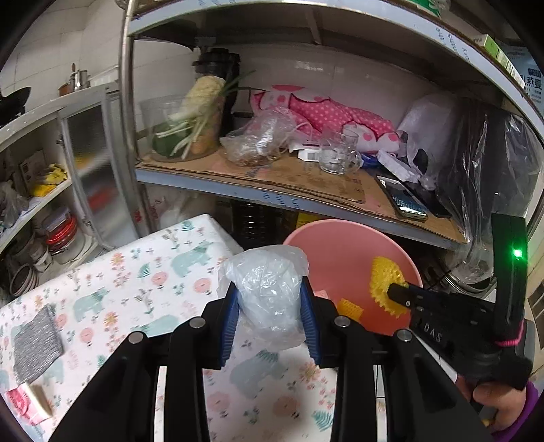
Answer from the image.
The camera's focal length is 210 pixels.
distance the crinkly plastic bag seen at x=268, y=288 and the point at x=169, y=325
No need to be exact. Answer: The distance is about 0.16 m.
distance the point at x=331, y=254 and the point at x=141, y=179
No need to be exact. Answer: The distance is about 0.48 m.
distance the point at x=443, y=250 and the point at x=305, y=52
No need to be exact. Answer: The distance is about 0.72 m.
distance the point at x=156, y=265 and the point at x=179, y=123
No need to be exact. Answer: The distance is about 0.31 m.
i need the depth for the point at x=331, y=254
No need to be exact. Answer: Around 0.37 m.
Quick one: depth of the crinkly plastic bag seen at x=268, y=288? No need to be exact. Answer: 0.10 m from the camera.
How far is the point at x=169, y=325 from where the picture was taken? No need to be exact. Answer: Maybe 0.19 m.
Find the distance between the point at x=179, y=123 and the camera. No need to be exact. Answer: It's about 0.38 m away.
